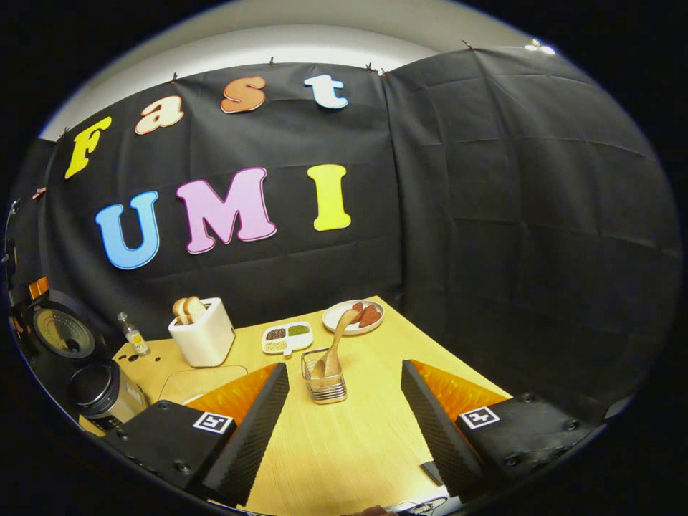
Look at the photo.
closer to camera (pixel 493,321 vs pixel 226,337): pixel 226,337
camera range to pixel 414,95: 89.3 cm
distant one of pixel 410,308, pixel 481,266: pixel 410,308
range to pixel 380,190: 106.2 cm
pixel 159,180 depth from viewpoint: 62.0 cm
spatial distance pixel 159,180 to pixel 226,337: 71.1 cm
